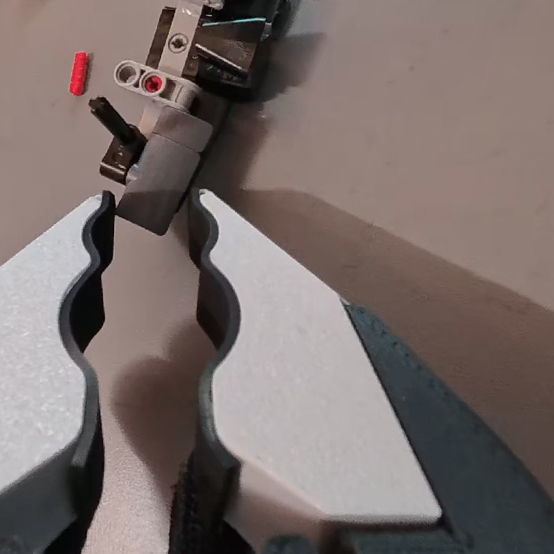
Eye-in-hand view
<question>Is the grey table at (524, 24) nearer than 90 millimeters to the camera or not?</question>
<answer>nope</answer>
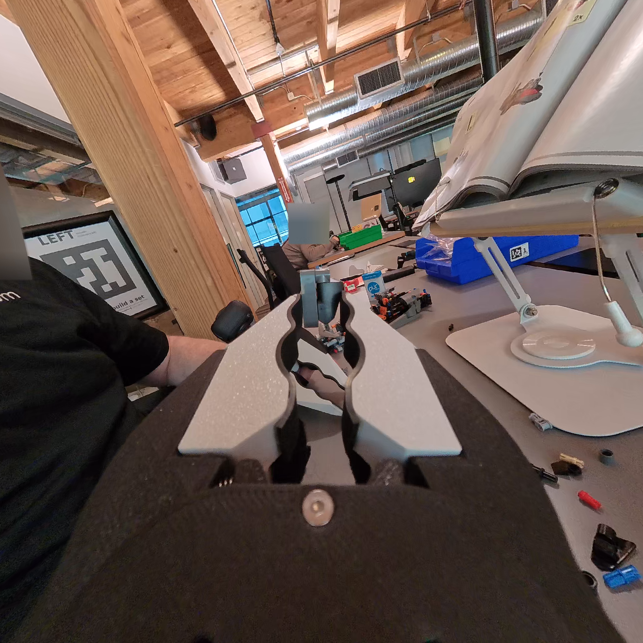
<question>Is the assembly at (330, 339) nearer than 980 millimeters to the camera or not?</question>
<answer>yep</answer>
